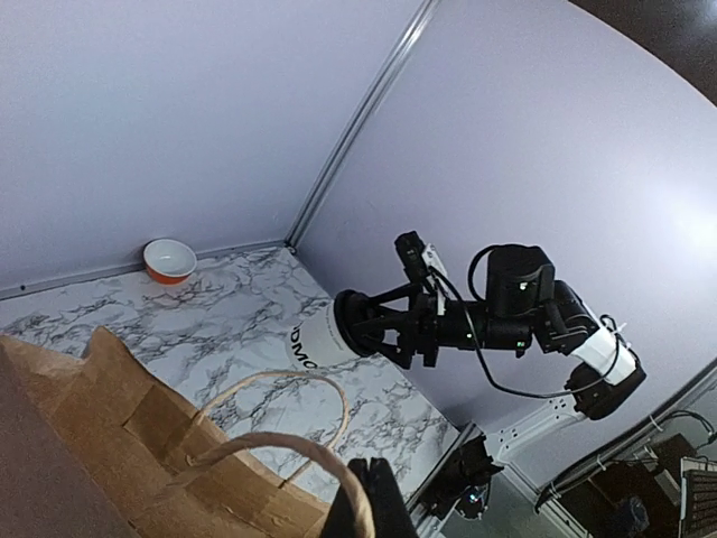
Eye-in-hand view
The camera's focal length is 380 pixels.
At what distance from the camera does pixel x=403, y=291 appear?
(A) 30.4 cm
(B) 48.4 cm
(C) 76.9 cm
(D) 122.4 cm
B
How far does the camera sit from pixel x=454, y=476?
(A) 41.1 cm
(B) 68.5 cm
B
Depth check: which is nearer the camera, pixel x=462, y=397 or pixel x=179, y=365?
(A) pixel x=179, y=365
(B) pixel x=462, y=397
A
